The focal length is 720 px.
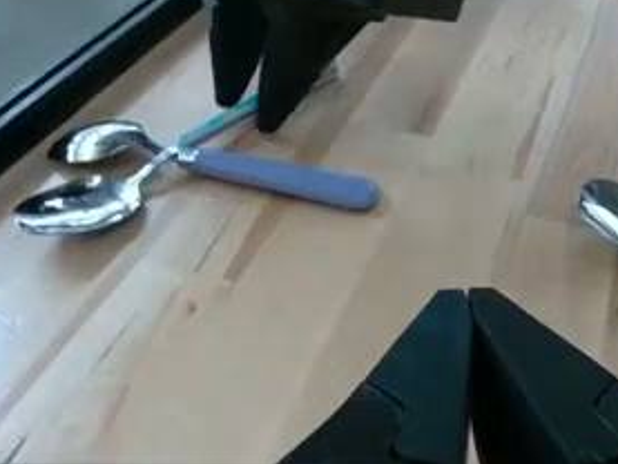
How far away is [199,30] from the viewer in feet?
1.480

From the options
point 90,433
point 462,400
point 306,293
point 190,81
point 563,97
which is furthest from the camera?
point 190,81

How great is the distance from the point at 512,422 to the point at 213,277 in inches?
8.51

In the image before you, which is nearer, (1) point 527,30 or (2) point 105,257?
(2) point 105,257

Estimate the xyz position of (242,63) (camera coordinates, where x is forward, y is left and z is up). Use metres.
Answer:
(0.357, 0.032, 0.082)

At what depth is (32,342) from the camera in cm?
27.3

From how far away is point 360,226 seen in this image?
297 millimetres

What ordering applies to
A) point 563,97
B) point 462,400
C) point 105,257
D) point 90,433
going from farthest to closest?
point 563,97
point 105,257
point 90,433
point 462,400

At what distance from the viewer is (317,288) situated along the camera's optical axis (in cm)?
27.4

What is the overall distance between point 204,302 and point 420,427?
218 mm

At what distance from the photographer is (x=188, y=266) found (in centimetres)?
29.2

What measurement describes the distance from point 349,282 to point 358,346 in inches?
1.23

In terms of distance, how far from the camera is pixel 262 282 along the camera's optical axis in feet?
0.917

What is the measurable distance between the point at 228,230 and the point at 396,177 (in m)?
0.076

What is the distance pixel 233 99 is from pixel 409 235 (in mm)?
129

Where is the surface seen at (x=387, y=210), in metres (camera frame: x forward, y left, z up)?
(0.302, -0.033, 0.009)

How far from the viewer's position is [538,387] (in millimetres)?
71

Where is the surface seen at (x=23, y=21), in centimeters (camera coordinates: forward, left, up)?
(267.8, 100.1, 75.2)

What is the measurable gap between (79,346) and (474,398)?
8.17 inches

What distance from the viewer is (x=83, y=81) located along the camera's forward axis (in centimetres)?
39.9

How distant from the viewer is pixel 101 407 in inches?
9.72

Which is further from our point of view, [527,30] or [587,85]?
[527,30]

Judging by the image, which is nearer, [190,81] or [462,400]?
[462,400]
